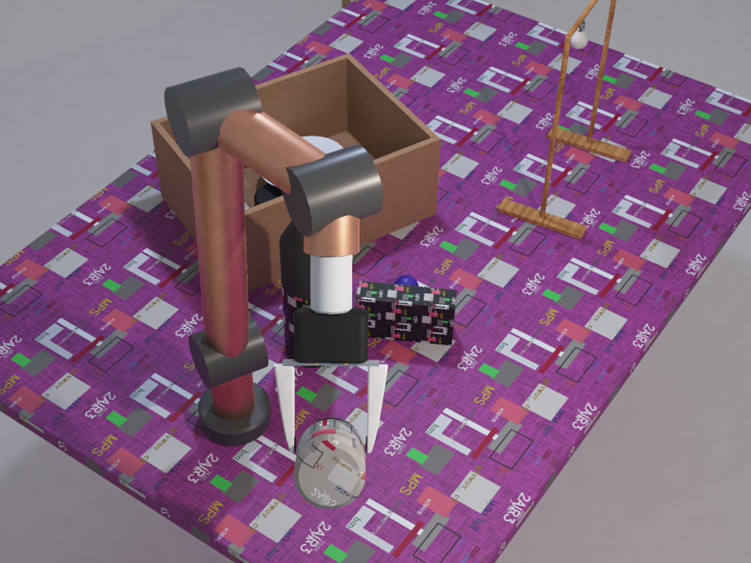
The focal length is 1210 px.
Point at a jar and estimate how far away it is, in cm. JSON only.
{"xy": [330, 464], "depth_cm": 137.2}
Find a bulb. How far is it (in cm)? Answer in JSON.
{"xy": [579, 37], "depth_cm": 195.6}
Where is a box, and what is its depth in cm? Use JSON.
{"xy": [408, 312], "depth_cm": 191.6}
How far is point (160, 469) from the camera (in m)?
1.777
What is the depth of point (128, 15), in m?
4.054
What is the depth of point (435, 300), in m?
1.908
